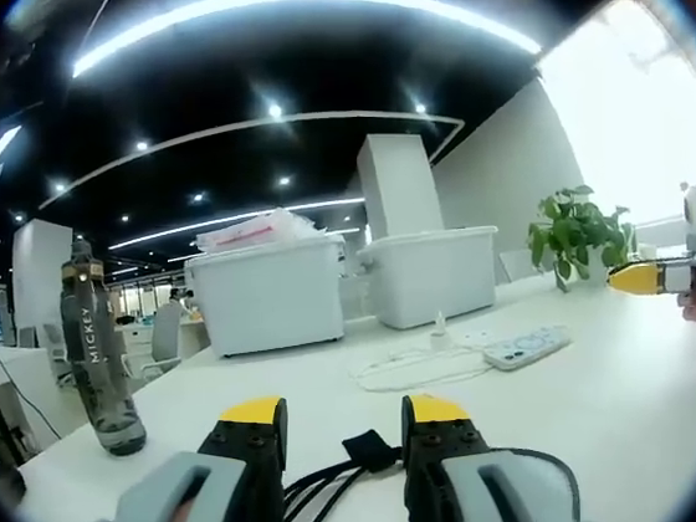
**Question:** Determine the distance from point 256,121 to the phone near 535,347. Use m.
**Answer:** 3.0 m

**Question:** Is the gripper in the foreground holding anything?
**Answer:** No, its jaws are open and don't appear to grip anything.

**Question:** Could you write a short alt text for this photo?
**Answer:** A yellow-tipped gripper reaches over a white office table with storage bins, a bottle and a leafy plant.

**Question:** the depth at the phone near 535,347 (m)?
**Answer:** 0.3 m

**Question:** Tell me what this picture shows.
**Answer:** It is a wide-angle view of an office with a dark ceiling and bright lights, where a white table holds two white bins, a dark clear bottle, a phone, a white cable and a green plant.

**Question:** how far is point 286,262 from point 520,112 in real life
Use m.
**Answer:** 3.1 m

